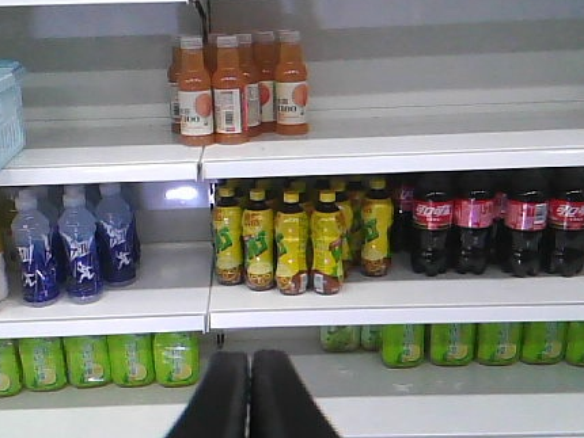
Q1. What is the distance between the camera and pixel (276, 347) in centimeters? Just the number.
A1. 162

Q2. I need the actual distance from pixel (120, 143) to pixel (219, 361), not the on-screen one. Measure in centimeters. Just the number.
A2. 126

Q3. Tell me how far into the scene pixel (424, 137) sits, measured from the camera. Measure in centimeters. Just the number.
A3. 129

Q4. In this picture, how far from the camera is pixel (219, 361) in centimeters? Just the number.
A4. 11

